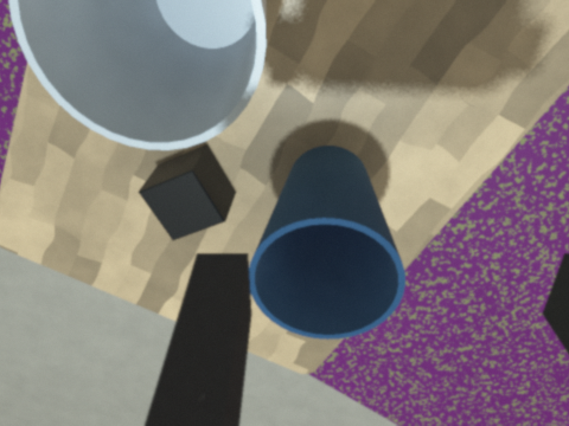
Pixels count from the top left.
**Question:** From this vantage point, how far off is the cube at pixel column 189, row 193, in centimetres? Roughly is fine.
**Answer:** 26 cm

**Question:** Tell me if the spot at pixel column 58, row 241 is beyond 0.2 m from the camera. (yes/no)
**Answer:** Yes

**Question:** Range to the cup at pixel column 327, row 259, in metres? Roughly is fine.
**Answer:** 0.26 m

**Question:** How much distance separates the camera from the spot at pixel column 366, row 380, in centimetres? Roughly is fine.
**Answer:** 38 cm

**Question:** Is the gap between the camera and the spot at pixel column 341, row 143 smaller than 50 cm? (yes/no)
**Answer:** Yes

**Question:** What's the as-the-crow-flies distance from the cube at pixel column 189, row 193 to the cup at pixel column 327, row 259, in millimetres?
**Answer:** 86 mm

